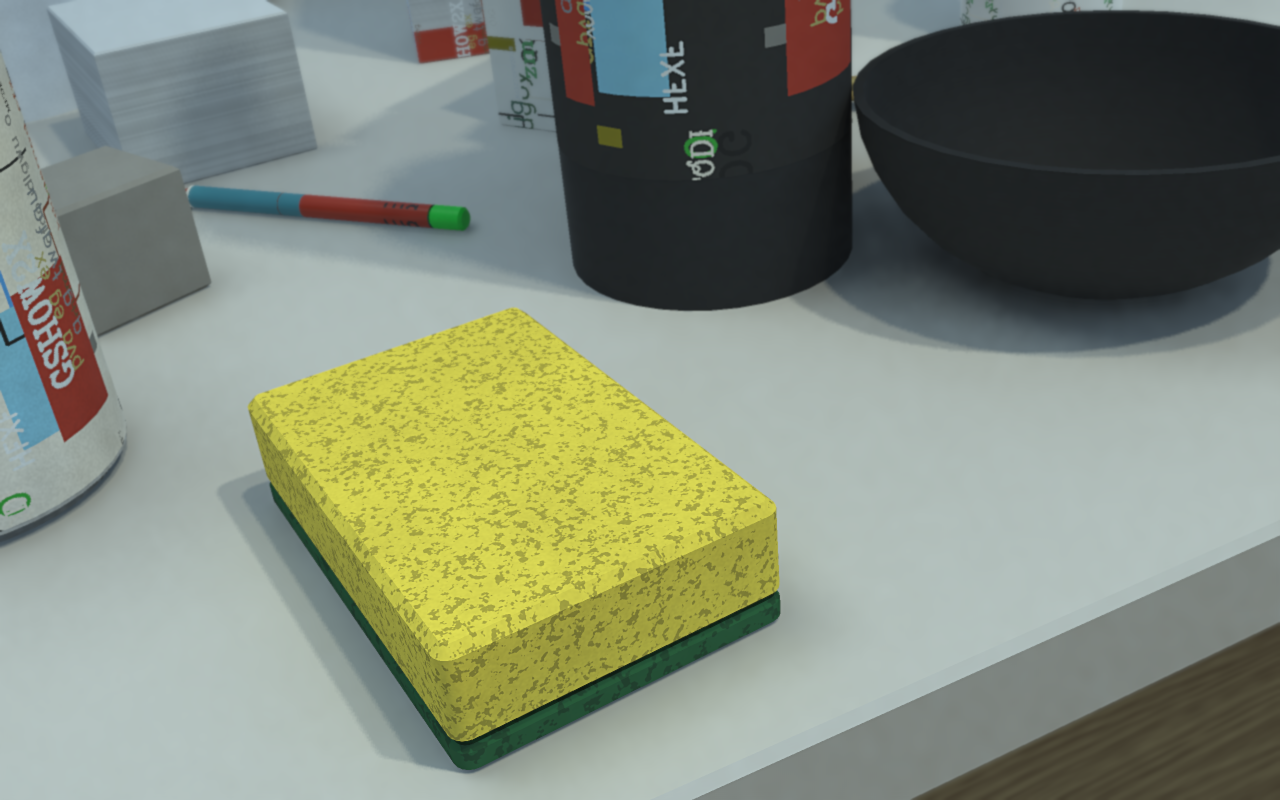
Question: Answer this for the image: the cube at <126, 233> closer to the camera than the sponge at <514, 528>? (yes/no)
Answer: no

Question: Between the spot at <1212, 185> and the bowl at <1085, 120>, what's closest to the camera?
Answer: the spot at <1212, 185>

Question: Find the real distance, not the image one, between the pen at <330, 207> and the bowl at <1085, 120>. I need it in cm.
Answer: 25.3 cm

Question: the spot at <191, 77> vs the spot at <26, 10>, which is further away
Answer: the spot at <26, 10>

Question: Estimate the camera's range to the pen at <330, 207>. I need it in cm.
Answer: 45.7 cm

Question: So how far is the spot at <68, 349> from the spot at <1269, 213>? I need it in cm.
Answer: 28.5 cm

